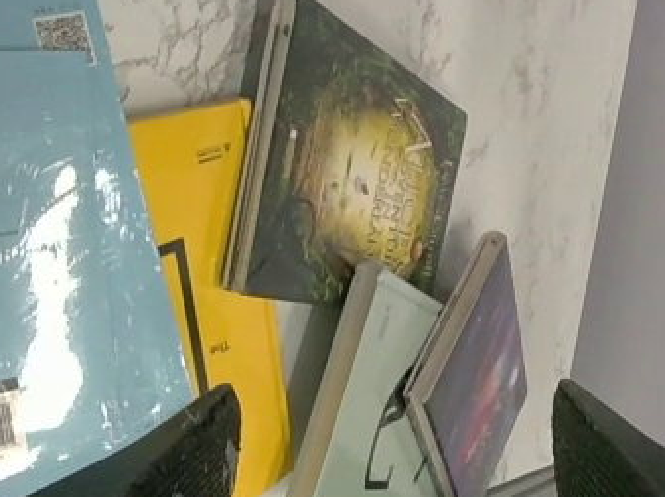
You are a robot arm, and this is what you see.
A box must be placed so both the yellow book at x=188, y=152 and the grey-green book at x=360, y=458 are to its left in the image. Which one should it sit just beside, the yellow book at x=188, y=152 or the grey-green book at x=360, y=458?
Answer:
the grey-green book
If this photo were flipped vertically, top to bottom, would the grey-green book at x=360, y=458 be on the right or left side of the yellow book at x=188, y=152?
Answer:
right
